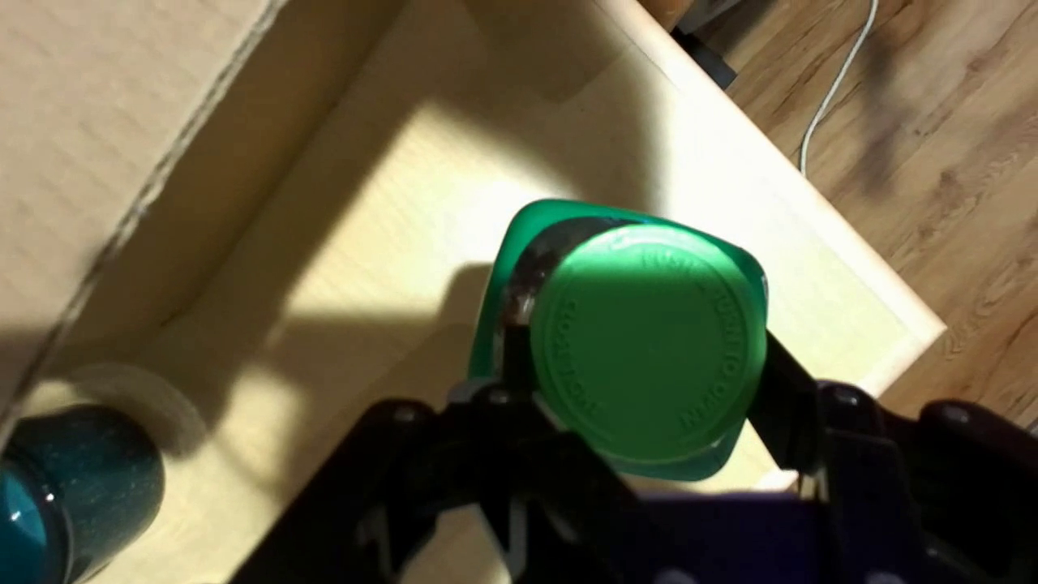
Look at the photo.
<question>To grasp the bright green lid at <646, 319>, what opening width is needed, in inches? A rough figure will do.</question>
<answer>2</answer>
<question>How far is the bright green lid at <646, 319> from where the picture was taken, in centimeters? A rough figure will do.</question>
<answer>14</answer>
